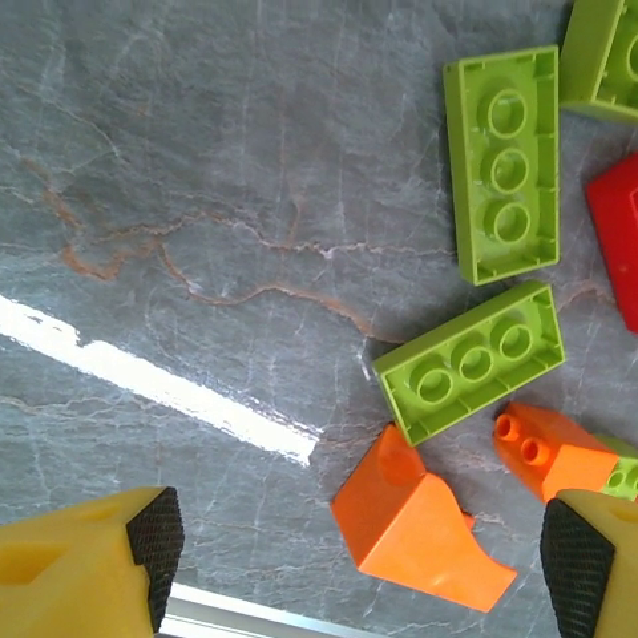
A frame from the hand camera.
Tap the green brick near (501, 105) on its right side, camera view. Does the green brick near (501, 105) end up closer or farther, relative to the green lego near (629, 49)?
=> farther
If a push sent the green brick near (501, 105) sliding toward the green lego near (629, 49), which direction would it head from the camera's viewpoint, left or right?
=> right
